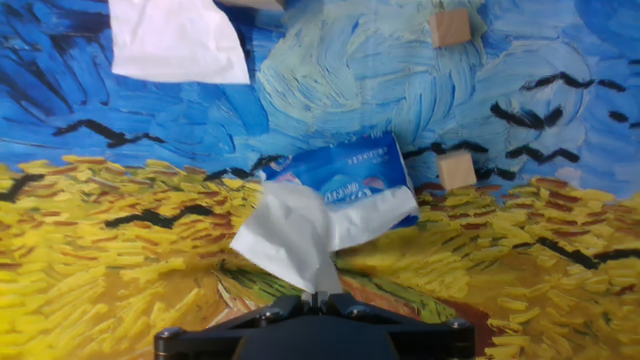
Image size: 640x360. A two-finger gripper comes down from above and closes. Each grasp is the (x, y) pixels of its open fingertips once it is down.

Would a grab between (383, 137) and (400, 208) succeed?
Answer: No

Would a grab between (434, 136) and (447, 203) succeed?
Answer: Yes

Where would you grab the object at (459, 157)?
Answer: [[428, 174], [478, 160]]

